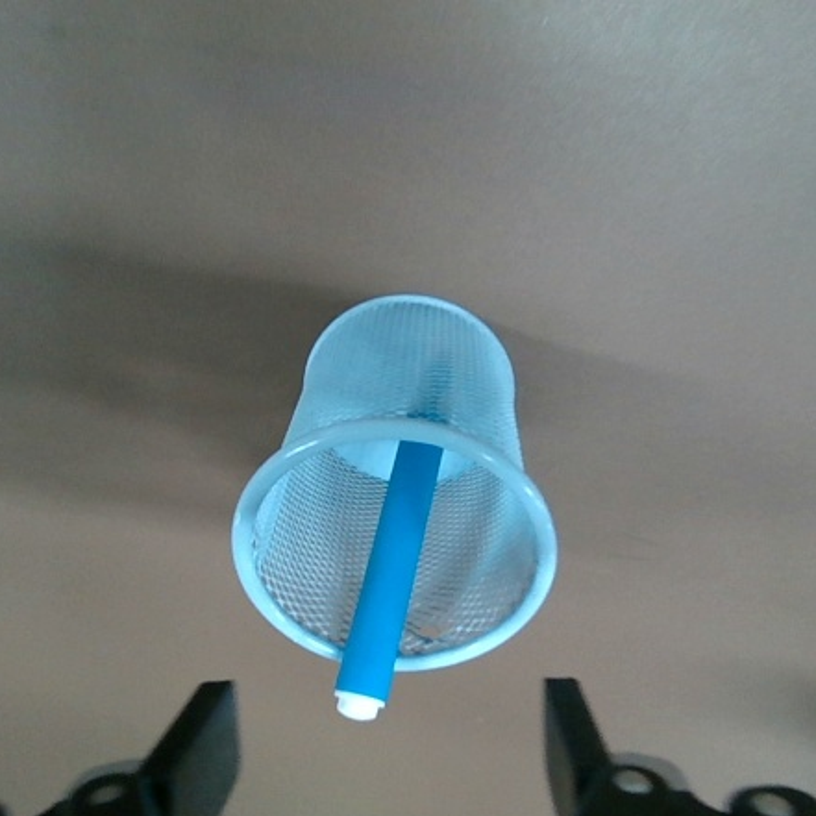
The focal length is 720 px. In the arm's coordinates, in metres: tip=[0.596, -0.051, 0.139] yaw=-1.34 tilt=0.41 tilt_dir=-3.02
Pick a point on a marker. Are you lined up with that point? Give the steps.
Marker: pixel (391, 578)
Going straight down, the gripper lands at: (406, 562)
Offset right in the image ≈ -0.005 m
Offset up in the image ≈ -0.004 m
Image right, in the arm's axes = (cos(yaw), sin(yaw)) = (cos(-1.34), sin(-1.34)) = (0.229, -0.973)
Image up, in the arm's axes = (-sin(yaw), cos(yaw)) = (0.973, 0.229)
Move = offset right × image right + offset up × image up = -0.005 × (0.229, -0.973) + (-0.004) × (0.973, 0.229) = (-0.005, 0.004) m
New position = tip + move = (0.596, -0.051) + (-0.005, 0.004) = (0.591, -0.047) m
Length of the move = √((-0.005)² + 0.004²) = 0.006 m
Lined up (within 0.02 m)? 0.006 < 0.02, so yes
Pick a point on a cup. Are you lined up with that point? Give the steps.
Cup: pixel (441, 398)
Going straight down, the gripper lands at: (406, 562)
Offset right in the image ≈ 0.009 m
Offset up in the image ≈ 0.044 m
Image right, in the arm's axes = (cos(yaw), sin(yaw)) = (cos(-1.34), sin(-1.34)) = (0.229, -0.973)
Image up, in the arm's axes = (-sin(yaw), cos(yaw)) = (0.973, 0.229)
Move = offset right × image right + offset up × image up = 0.009 × (0.229, -0.973) + 0.044 × (0.973, 0.229) = (0.045, 0.001) m
New position = tip + move = (0.596, -0.051) + (0.045, 0.001) = (0.641, -0.050) m
Length of the move = √(0.045² + 0.001²) = 0.045 m
Lined up (within 0.02 m)? 0.045 ≥ 0.02, so no
